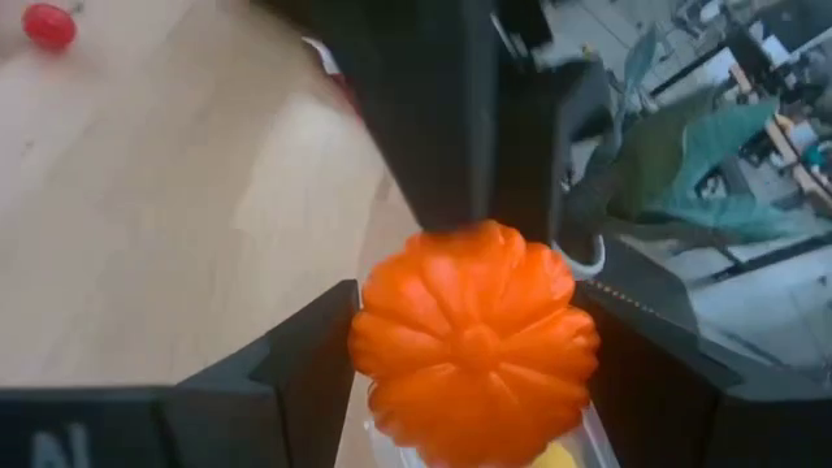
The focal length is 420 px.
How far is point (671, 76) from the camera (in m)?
3.527
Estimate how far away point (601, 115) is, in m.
0.163
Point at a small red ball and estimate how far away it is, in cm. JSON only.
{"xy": [47, 20], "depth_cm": 24.4}
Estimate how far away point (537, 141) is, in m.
0.135
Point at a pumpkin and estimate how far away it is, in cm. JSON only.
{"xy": [475, 343], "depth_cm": 8.1}
